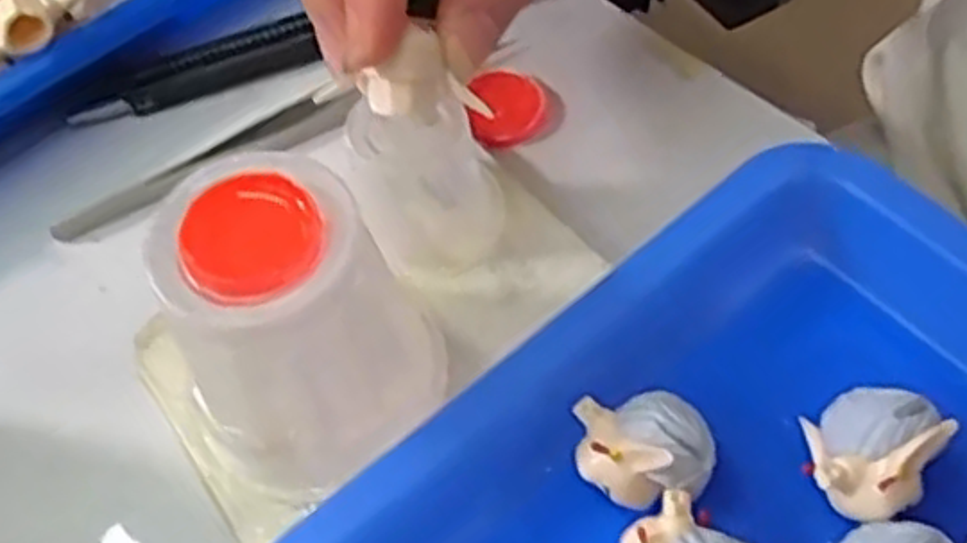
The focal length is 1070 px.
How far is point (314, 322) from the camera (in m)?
0.20
